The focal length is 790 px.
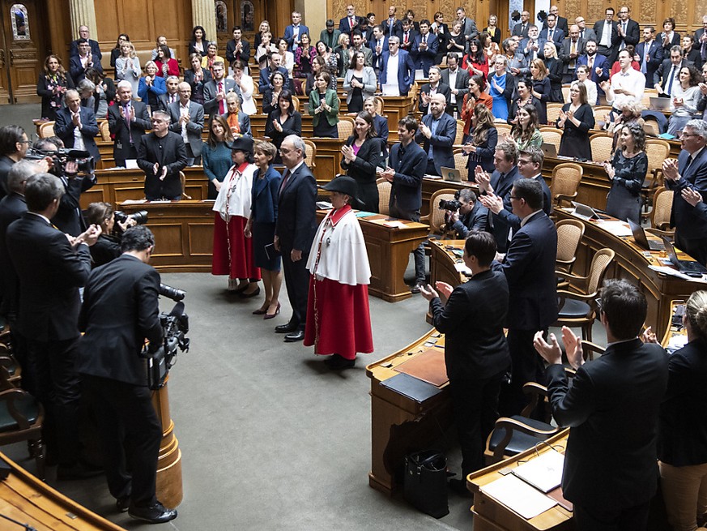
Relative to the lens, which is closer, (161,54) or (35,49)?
(161,54)

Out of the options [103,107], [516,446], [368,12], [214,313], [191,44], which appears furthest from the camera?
[368,12]

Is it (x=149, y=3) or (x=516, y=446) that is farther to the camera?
(x=149, y=3)

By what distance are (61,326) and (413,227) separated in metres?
4.15

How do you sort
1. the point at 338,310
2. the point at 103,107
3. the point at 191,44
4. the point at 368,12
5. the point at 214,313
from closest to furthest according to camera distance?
the point at 338,310, the point at 214,313, the point at 103,107, the point at 191,44, the point at 368,12

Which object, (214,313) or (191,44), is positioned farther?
(191,44)

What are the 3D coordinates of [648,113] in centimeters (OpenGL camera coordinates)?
(422, 218, -1129)

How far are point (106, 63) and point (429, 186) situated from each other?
10547mm

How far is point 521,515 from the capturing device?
11.8 feet

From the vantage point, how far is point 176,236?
9367mm

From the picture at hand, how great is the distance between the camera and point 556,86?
43.2 feet

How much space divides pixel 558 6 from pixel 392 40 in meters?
7.89

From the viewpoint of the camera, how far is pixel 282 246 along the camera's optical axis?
288 inches

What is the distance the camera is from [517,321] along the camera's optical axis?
5.27 m

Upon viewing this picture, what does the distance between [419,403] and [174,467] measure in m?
1.59

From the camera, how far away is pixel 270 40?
17.5 m

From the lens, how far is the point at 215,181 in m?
8.88

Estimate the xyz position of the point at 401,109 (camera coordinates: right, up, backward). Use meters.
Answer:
(0.92, 3.00, -15.10)

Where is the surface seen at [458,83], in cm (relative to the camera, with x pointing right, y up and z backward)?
(175, 302, -1313)

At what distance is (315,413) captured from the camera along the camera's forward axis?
6.11m

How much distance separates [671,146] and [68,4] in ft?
43.2

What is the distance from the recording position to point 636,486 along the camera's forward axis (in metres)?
3.32

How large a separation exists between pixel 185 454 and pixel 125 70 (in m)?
10.3
